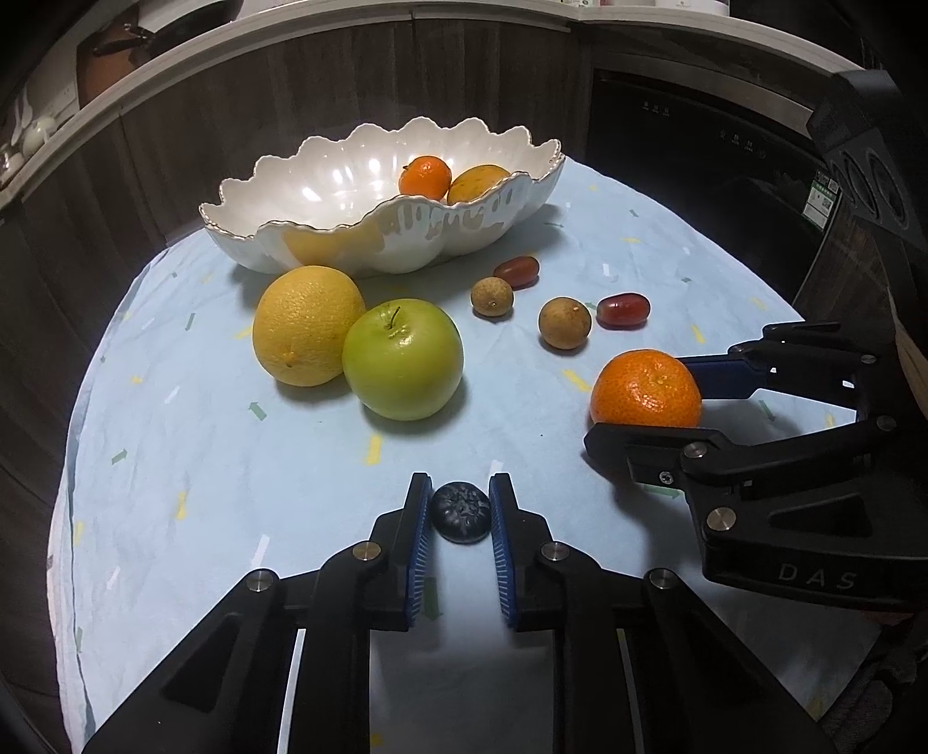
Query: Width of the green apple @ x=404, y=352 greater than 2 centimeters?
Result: yes
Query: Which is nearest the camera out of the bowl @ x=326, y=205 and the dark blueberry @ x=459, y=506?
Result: dark blueberry
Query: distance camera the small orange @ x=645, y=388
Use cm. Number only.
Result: 11.5
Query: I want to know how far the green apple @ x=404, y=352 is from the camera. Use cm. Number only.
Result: 12.2
